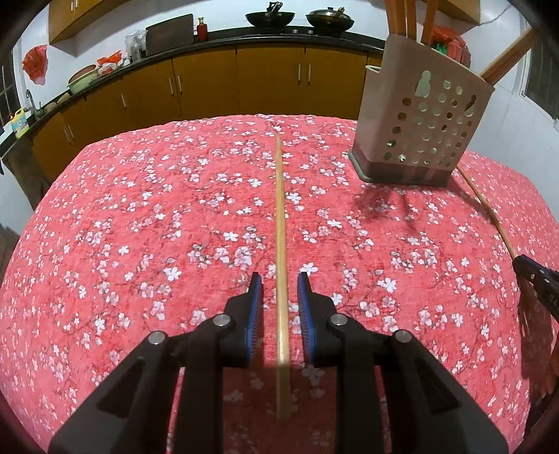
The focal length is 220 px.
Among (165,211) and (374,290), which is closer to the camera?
(374,290)

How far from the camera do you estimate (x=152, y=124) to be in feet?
3.70

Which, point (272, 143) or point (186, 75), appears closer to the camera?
point (272, 143)

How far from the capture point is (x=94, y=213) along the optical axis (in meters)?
0.17

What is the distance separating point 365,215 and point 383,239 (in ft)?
0.09

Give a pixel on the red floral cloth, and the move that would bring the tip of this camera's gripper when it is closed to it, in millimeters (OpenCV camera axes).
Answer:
[140,227], offset (-117, -35, 24)

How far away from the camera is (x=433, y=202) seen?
0.18m

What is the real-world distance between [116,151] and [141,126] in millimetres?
1247

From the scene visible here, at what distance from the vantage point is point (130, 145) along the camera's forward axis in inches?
9.94

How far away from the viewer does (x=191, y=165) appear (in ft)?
0.68

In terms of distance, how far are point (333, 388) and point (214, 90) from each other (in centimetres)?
135.0

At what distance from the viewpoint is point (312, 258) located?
14.1 centimetres

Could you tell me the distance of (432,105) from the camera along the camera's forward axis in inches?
4.86

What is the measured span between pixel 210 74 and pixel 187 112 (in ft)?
0.96

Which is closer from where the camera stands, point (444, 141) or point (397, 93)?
point (397, 93)

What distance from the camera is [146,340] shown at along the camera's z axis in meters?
0.06

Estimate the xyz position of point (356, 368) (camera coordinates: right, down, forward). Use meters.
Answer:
(0.024, 0.044, 0.054)

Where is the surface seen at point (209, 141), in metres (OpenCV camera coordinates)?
(-0.084, -0.105, 0.238)
